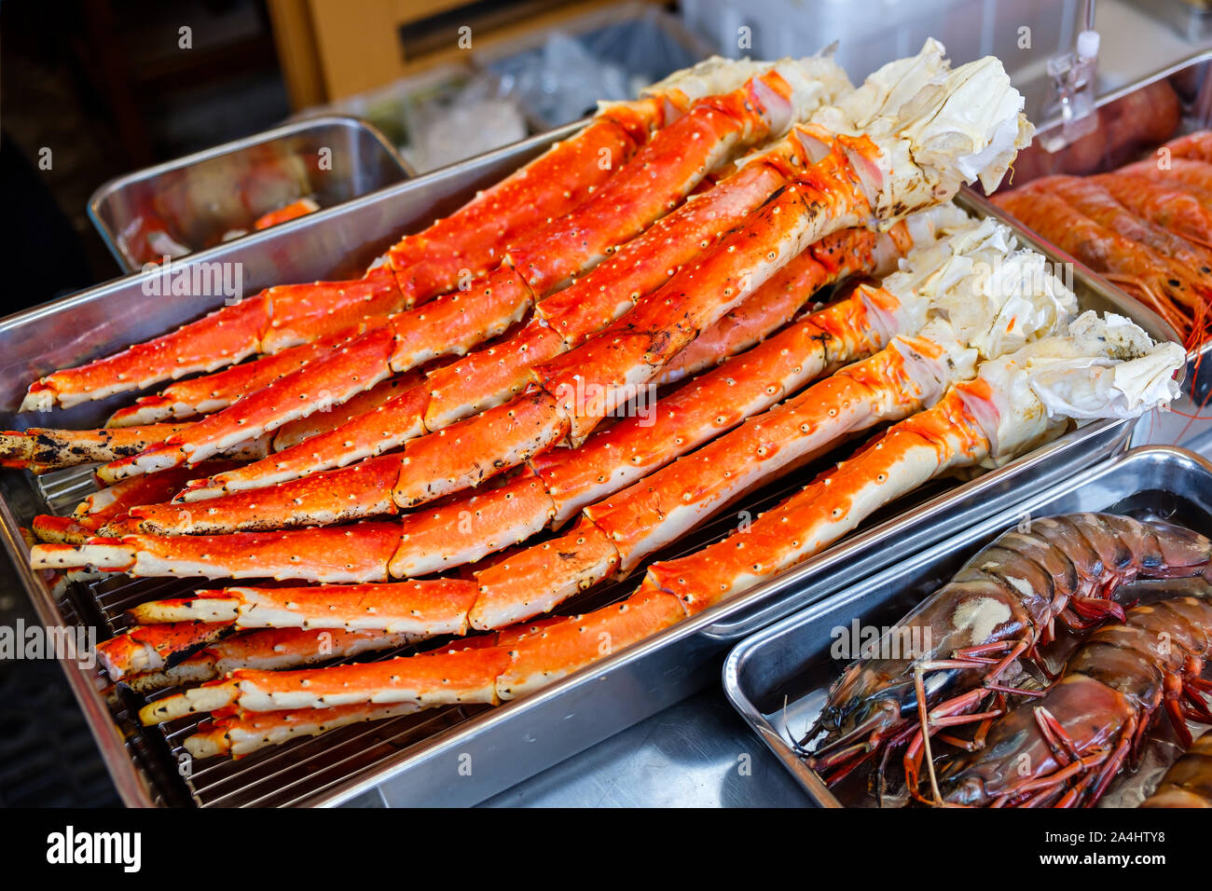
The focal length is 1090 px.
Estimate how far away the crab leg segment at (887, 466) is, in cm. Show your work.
Opposite edges: (642, 581), (1176, 343)
Real span ≈ 28.2 cm
Span in pixels = √((1176 − 642)² + (581 − 343)²) = 585 px
Distance = focal length × real span / span in pixels = 1090 × 28.2 / 585 = 52.5 cm
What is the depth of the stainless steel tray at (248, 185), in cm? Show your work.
Opposite edges: (100, 236), (391, 144)
Real span ≈ 24.1 cm
Span in pixels = √((391 − 100)² + (236 − 144)²) = 305 px
Distance = focal length × real span / span in pixels = 1090 × 24.1 / 305 = 86.1 cm
